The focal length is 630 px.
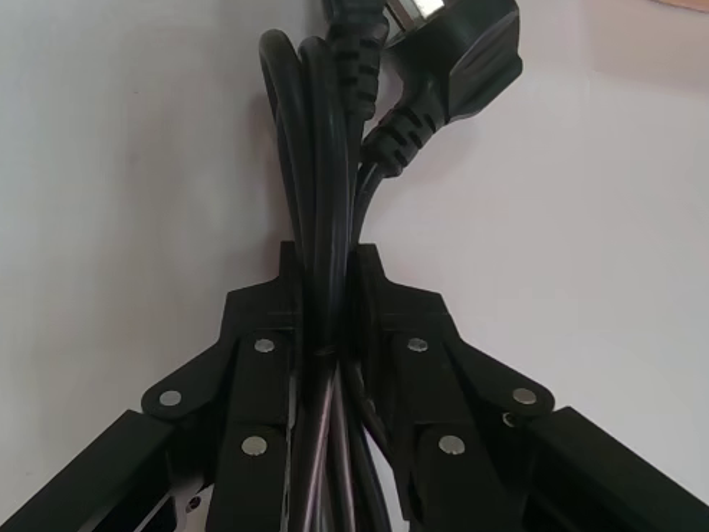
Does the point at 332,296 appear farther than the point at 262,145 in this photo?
No

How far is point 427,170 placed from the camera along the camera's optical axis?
0.200 metres

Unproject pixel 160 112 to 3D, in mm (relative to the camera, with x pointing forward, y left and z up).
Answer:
(169, 54, 43)

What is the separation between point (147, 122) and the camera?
0.550 ft

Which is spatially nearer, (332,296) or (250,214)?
(332,296)

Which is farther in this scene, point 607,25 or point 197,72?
point 607,25

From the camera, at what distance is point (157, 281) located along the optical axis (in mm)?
169

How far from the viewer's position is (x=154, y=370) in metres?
0.168

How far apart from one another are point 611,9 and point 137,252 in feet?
0.619

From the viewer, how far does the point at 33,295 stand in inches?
6.09

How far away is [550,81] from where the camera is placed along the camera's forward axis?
222 millimetres

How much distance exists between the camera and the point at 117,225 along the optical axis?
164mm

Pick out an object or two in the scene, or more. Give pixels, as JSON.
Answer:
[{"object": "folded power cable", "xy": [314, 151]}]

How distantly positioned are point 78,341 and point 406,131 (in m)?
0.103

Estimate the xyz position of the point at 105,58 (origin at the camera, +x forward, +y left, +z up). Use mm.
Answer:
(162, 67, 56)

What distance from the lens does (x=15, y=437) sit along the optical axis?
0.502 feet

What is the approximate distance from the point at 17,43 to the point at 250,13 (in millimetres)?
65

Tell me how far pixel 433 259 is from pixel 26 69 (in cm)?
12.8
